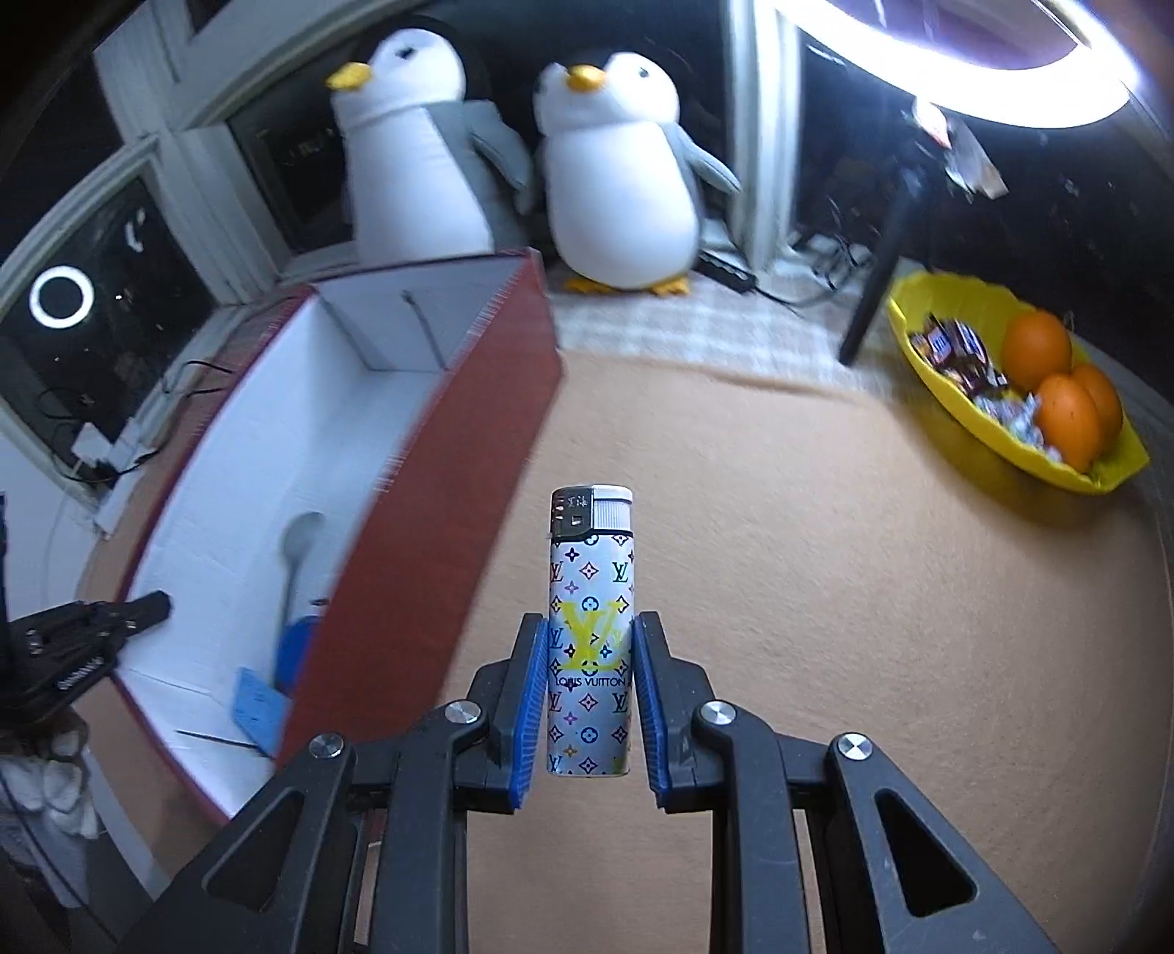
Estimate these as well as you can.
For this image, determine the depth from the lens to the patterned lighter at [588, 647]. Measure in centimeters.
11.3
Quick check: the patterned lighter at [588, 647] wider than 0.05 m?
Nope.
